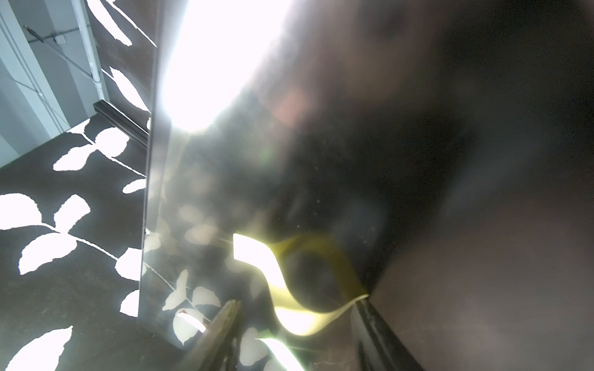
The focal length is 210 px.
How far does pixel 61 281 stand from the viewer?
458mm

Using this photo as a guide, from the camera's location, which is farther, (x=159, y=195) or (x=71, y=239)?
(x=71, y=239)

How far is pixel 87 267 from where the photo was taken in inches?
19.20

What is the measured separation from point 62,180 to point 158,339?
43.6 centimetres

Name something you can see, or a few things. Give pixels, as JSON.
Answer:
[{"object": "yellow sticky note", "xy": [299, 321]}, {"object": "screen", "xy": [417, 129]}]

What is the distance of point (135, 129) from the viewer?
24.99 inches

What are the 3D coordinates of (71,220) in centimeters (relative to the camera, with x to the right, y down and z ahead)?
(-53.5, 6.9, 49.9)

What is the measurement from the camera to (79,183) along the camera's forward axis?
0.529m

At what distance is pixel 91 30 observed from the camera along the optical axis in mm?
466

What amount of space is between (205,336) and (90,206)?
2.193 ft

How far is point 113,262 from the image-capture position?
0.516 metres

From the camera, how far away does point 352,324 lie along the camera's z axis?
0.310ft

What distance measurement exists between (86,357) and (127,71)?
0.604 metres

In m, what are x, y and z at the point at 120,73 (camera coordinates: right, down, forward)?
(-0.432, -0.271, 0.518)

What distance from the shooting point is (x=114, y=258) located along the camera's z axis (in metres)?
0.518

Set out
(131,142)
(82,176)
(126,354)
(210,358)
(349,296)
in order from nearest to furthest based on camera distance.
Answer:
1. (210,358)
2. (349,296)
3. (126,354)
4. (82,176)
5. (131,142)

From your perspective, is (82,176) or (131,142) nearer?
(82,176)

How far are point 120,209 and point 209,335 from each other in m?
0.658
